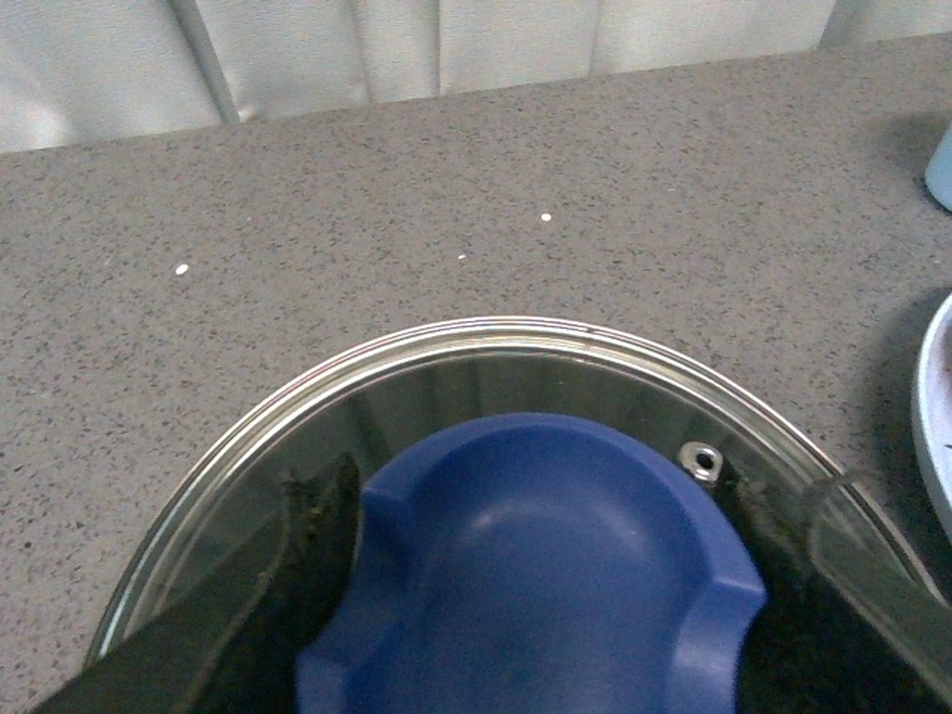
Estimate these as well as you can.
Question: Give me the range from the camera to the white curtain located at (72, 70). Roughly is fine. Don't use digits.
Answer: Thirty-two centimetres

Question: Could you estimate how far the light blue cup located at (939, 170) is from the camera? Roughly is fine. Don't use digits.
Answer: Thirty-one centimetres

